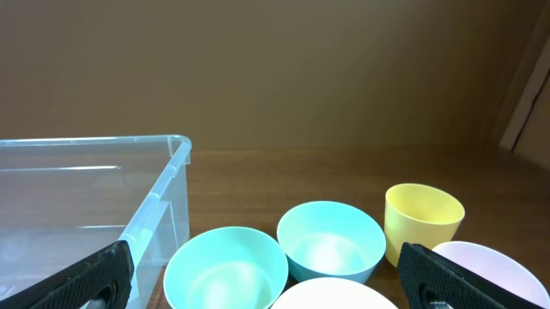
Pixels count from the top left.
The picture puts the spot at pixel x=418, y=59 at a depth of 57.6 cm.
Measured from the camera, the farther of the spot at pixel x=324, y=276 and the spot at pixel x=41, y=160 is the spot at pixel x=41, y=160.
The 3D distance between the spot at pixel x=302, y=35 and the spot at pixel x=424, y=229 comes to 41.5 cm.
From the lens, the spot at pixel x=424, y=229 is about 28.0 cm away.
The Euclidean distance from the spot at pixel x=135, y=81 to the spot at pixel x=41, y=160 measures 26.6 cm.
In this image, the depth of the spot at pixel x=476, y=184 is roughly 49.4 cm.
